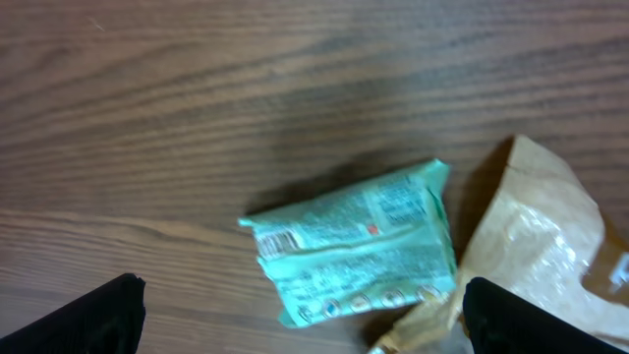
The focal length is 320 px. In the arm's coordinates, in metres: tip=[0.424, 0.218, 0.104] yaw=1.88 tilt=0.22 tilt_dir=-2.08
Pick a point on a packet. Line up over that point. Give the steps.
Packet: pixel (354, 241)
Going straight down, the gripper lands at: (335, 197)
Gap right in the picture ≈ 0.011 m
Gap up in the picture ≈ -0.024 m
Picture right, in the arm's axes = (cos(yaw), sin(yaw)) = (cos(1.88), sin(1.88)) = (-0.304, 0.953)
Picture up, in the arm's axes = (-sin(yaw), cos(yaw)) = (-0.953, -0.304)
Move = gap right * picture right + gap up * picture up = 0.011 * (-0.304, 0.953) + (-0.024) * (-0.953, -0.304) = (0.020, 0.018) m
Target = tip + move = (0.424, 0.218) + (0.020, 0.018) = (0.444, 0.236) m
Length of the move = sqrt(0.020^2 + 0.018^2) = 0.027 m
Lined up to begin with (within 0.02 m)? 0.027 >= 0.02, so no
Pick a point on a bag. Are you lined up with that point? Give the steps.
Bag: pixel (531, 245)
Going straight down, the gripper lands at: (335, 197)
Gap right in the picture ≈ 0.090 m
Gap up in the picture ≈ -0.007 m
Picture right, in the arm's axes = (cos(yaw), sin(yaw)) = (cos(1.88), sin(1.88)) = (-0.304, 0.953)
Picture up, in the arm's axes = (-sin(yaw), cos(yaw)) = (-0.953, -0.304)
Move = gap right * picture right + gap up * picture up = 0.090 * (-0.304, 0.953) + (-0.007) * (-0.953, -0.304) = (-0.021, 0.088) m
Target = tip + move = (0.424, 0.218) + (-0.021, 0.088) = (0.403, 0.306) m
Length of the move = sqrt((-0.021)^2 + 0.088^2) = 0.090 m
Lined up (within 0.02 m)? 0.090 >= 0.02, so no
